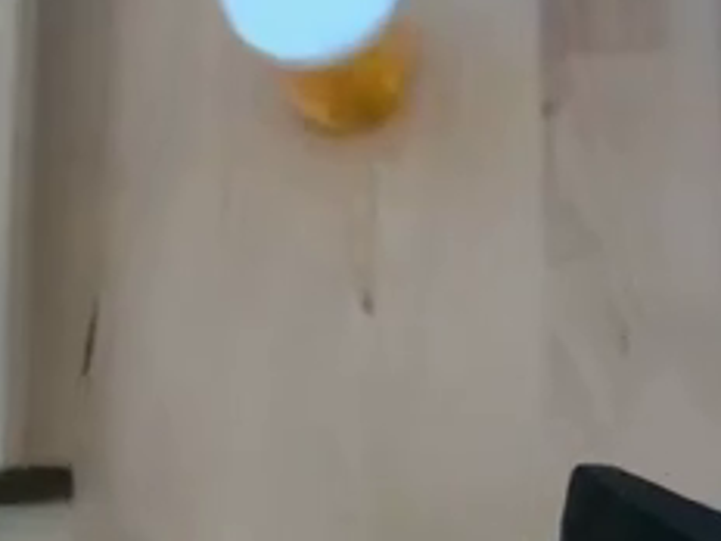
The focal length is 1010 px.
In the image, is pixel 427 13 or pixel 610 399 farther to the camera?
pixel 427 13

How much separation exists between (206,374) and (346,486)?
0.177ft

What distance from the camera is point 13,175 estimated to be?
281 mm

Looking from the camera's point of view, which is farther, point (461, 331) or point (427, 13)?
point (427, 13)

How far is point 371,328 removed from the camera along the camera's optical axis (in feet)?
0.988

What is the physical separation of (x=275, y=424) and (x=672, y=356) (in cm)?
11.1

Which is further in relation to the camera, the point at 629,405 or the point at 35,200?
the point at 35,200

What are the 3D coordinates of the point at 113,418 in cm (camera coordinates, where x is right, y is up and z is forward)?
(-7.7, -4.6, 30.4)

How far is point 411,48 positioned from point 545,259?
76 mm

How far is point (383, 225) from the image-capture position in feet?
1.007

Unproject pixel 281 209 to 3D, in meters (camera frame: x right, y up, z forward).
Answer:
(-0.026, 0.018, 0.312)

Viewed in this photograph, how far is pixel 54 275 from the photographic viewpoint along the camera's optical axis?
317 millimetres

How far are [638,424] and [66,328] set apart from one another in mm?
171

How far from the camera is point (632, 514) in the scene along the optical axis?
3.78 inches

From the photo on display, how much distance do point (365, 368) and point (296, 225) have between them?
0.049 meters

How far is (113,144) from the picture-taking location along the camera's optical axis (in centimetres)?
32.4

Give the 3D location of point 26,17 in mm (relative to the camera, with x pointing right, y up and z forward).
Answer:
(-100, 76, 294)

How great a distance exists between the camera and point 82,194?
32.1cm

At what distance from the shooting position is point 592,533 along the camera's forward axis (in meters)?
0.103

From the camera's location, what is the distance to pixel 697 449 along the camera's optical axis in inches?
11.20

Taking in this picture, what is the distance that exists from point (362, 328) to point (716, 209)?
3.97 inches
